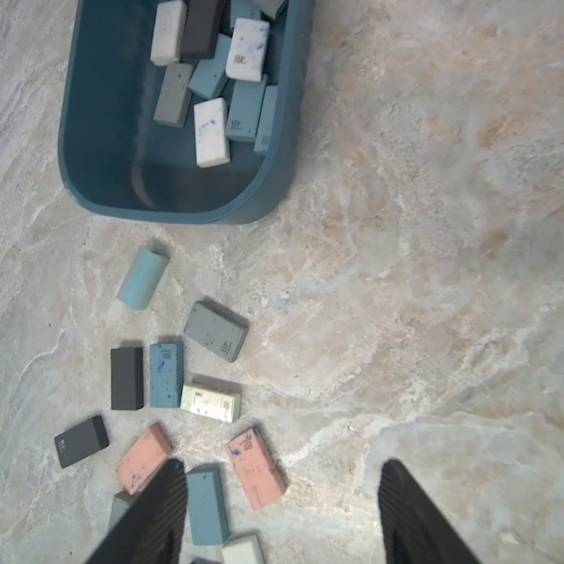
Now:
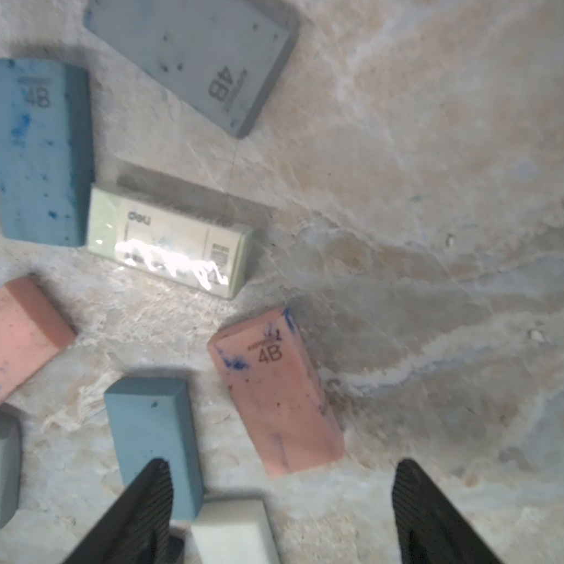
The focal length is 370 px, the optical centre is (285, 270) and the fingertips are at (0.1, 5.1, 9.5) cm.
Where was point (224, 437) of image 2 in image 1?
[236, 497]
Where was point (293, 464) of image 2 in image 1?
[263, 501]
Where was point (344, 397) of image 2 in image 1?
[284, 468]
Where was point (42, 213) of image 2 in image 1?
[165, 396]
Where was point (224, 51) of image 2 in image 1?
[224, 337]
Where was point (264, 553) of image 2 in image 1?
out of view
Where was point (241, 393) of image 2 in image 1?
[239, 467]
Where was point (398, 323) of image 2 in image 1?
[299, 429]
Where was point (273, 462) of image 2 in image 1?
[254, 502]
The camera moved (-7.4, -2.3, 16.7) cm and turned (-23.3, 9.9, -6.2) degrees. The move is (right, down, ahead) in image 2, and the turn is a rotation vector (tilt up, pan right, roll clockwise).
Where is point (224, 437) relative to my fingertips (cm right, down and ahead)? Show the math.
Match in image 1: (236, 497)
Lens distortion: small, but non-square pixels can throw off triangulation
Estimated depth ≈ 12.4 cm
Right of the camera ≈ -2.0 cm
Down from the camera ≈ 5.2 cm
Offset = (right, down, depth) − fingertips = (-2.0, 5.2, 12.4) − (0.1, 5.1, 9.5) = (-2.1, 0.1, 2.9) cm
Between the fingers? no
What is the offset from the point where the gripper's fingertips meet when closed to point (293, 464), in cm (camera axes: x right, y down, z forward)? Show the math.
Match in image 1: (263, 501)
Lens distortion: small, but non-square pixels can throw off triangulation
Estimated depth ≈ 11.0 cm
Right of the camera ≈ 0.3 cm
Down from the camera ≈ 5.4 cm
Offset = (right, down, depth) − fingertips = (0.3, 5.4, 11.0) − (0.1, 5.1, 9.5) = (0.2, 0.3, 1.5) cm
Between the fingers? maybe
